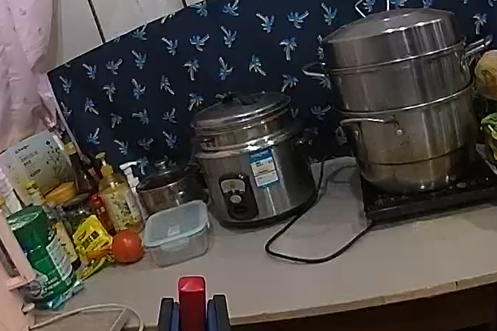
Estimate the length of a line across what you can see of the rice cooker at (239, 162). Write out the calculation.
Actual size ≈ 22.8 cm
Endpoints: (204, 174), (302, 141)
Apparent size = √((302 - 204)² + (174 - 141)²) = 103 px
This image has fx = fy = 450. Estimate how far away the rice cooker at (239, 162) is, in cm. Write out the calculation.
Distance = focal length · actual size / apparent size = 450 · 22.8 / 103 = 99.6 cm
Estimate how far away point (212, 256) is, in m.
0.946
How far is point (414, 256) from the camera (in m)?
0.684
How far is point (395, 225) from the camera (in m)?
0.801
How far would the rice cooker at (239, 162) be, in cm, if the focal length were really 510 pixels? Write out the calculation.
Distance = focal length · actual size / apparent size = 510 · 22.8 / 103 = 112.9 cm
